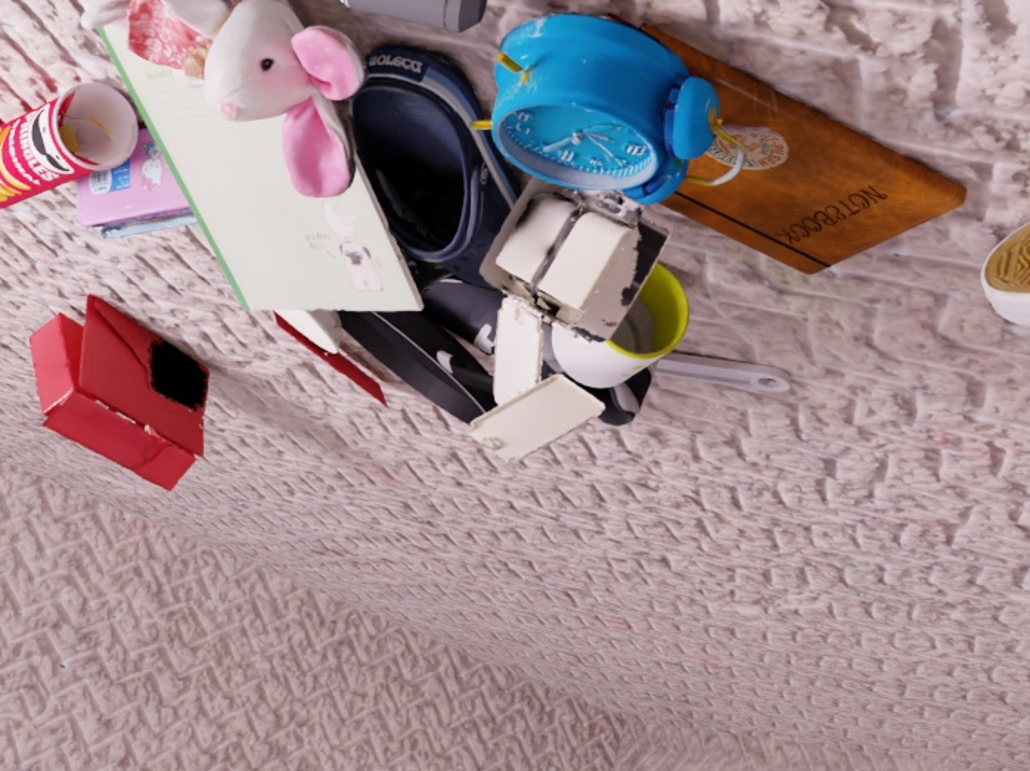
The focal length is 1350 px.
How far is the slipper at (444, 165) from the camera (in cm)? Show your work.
Opposite edges: (372, 49), (486, 285)
Real span across the view ≈ 18.6 cm
Span in the image = sqrt((486 - 372)^2 + (285 - 49)^2) = 262 px
Depth = focal length * real span / span in the image = 1350 * 18.6 / 262 = 95.8 cm
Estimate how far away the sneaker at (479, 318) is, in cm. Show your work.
Opposite edges: (421, 313), (650, 385)
Real span across the view ≈ 20.6 cm
Span in the image = sqrt((650 - 421)^2 + (385 - 313)^2) = 240 px
Depth = focal length * real span / span in the image = 1350 * 20.6 / 240 = 115.9 cm
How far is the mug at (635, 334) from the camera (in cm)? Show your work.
Opposite edges: (557, 368), (686, 292)
Real span across the view ≈ 12.0 cm
Span in the image = sqrt((686 - 557)^2 + (368 - 292)^2) = 150 px
Depth = focal length * real span / span in the image = 1350 * 12.0 / 150 = 108.0 cm
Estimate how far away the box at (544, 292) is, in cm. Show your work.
Opposite edges: (598, 194), (502, 459)
Real span across the view ≈ 19.0 cm
Span in the image = sqrt((598 - 502)^2 + (459 - 194)^2) = 282 px
Depth = focal length * real span / span in the image = 1350 * 19.0 / 282 = 91.0 cm
